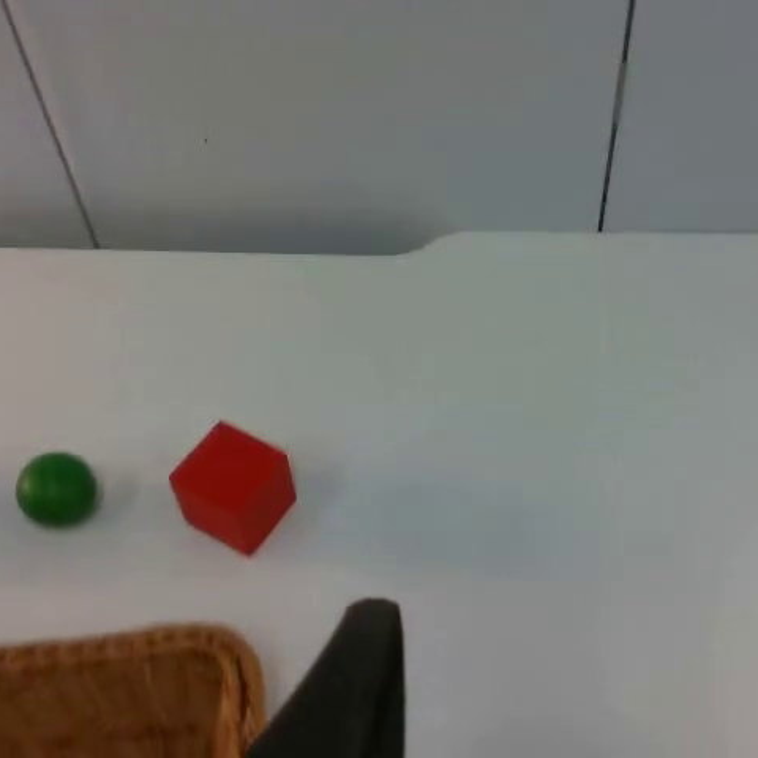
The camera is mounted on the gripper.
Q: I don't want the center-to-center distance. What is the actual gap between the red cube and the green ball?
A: Approx. 2.1 inches
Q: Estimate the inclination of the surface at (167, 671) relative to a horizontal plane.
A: Approx. 74 degrees
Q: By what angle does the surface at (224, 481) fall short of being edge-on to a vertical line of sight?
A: Approx. 89 degrees
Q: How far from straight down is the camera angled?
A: Approx. 41 degrees
